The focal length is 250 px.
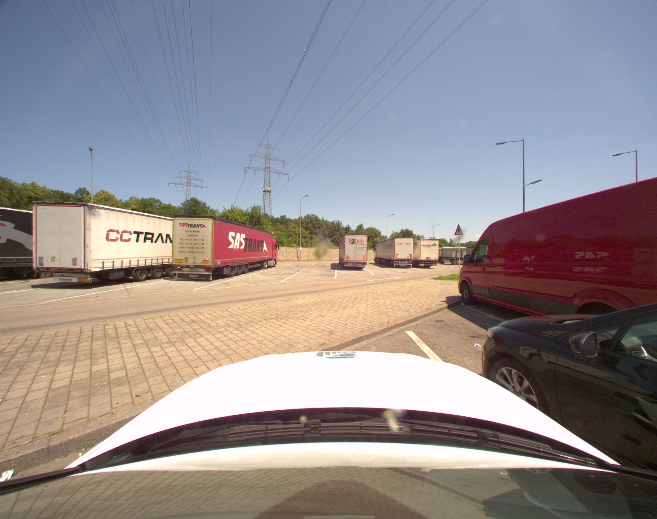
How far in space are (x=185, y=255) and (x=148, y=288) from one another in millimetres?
3301

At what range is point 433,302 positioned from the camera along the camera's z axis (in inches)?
305

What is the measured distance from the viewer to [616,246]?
11.4 ft

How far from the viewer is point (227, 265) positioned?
1736cm

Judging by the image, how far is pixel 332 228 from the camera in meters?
59.9

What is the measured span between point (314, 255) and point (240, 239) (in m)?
32.5

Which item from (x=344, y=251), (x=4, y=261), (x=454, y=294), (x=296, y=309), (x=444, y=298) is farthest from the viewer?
(x=344, y=251)

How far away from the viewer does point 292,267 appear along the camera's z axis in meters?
29.5

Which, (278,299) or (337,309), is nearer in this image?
(337,309)

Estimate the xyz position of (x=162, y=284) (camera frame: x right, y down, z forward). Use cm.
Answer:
(-963, 147, 1384)

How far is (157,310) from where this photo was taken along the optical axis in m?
7.14

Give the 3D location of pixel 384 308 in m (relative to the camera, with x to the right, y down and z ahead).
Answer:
(1.42, 1.39, 6.84)

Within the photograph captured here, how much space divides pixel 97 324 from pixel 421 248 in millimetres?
32526

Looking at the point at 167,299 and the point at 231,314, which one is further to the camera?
the point at 167,299

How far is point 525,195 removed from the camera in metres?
22.7

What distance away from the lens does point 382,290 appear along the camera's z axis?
10.5 meters

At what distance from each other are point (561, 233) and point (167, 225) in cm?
1967

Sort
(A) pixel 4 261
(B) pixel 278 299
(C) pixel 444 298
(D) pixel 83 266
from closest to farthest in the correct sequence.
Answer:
(B) pixel 278 299
(C) pixel 444 298
(D) pixel 83 266
(A) pixel 4 261

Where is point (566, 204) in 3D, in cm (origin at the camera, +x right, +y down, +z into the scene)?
(416, -94, 438)

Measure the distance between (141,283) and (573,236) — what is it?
59.0ft

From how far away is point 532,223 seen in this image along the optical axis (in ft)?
17.0

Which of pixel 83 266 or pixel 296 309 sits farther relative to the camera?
pixel 83 266

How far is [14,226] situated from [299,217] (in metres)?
44.9
